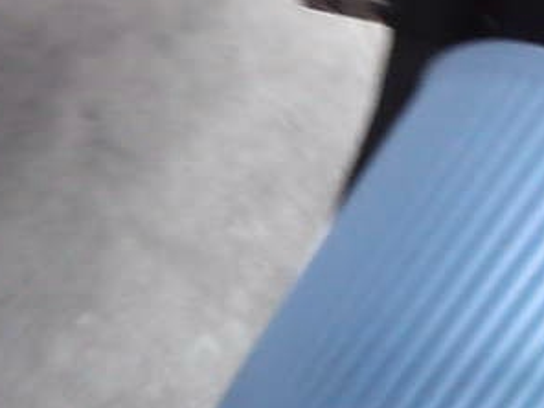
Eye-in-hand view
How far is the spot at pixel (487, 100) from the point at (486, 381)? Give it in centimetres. 4.5 cm
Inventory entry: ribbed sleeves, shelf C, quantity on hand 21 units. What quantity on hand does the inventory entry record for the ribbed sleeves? 21 units
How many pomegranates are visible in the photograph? There are no pomegranates visible.
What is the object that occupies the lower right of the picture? A blue ribbed object
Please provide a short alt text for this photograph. A close, blurry view shows a ribbed blue object beside a mottled grey surface, with a dark area at the top.
